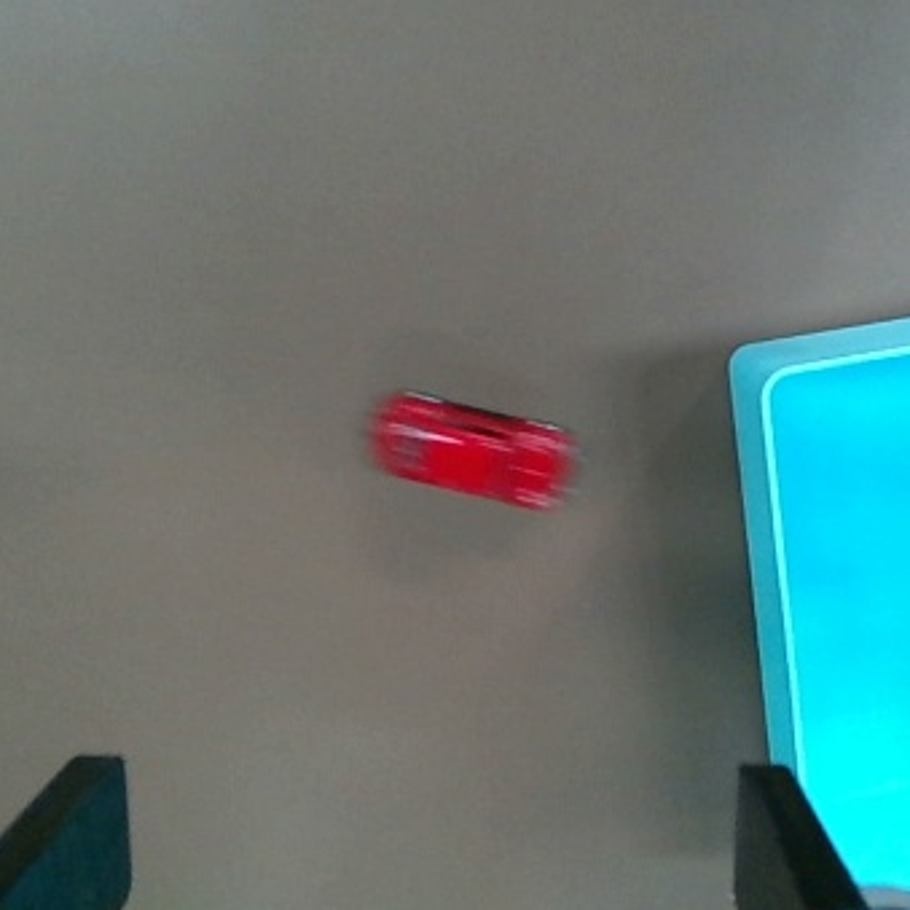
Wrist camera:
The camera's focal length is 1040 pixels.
<question>If we only count the gripper's forward direction, how far is the toy from the fingertips? No need to be exact. Use a full sentence.</question>
<answer>The gripper's remaining advance to be level with the toy is 403 millimeters.</answer>
